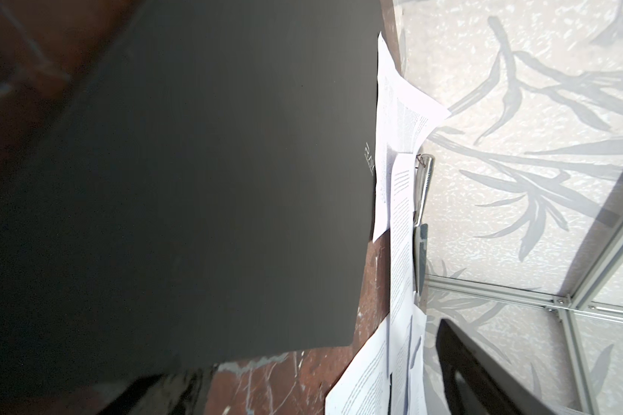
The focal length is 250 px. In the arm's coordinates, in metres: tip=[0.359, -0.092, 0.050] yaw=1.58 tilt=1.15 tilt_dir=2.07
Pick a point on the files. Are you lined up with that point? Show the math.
Files: pixel (397, 122)
Spot straight below the gripper: (243, 312)
Offset right in the image ~ 0.305 m
Offset up in the image ~ 0.139 m
Image right, in the arm's axes = (cos(yaw), sin(yaw)) = (cos(1.58), sin(1.58)) = (-0.009, 1.000)
Image up, in the arm's axes = (-sin(yaw), cos(yaw)) = (-1.000, -0.009)
Move = offset right * image right + offset up * image up = 0.305 * (-0.009, 1.000) + 0.139 * (-1.000, -0.009) = (-0.142, 0.304) m
Goal = tip + move = (0.359, -0.092) + (-0.142, 0.304) = (0.217, 0.212) m
Distance to move = sqrt((-0.142)**2 + 0.304**2) = 0.336 m
Lined up (within 0.02 m)? 0.336 >= 0.02, so no
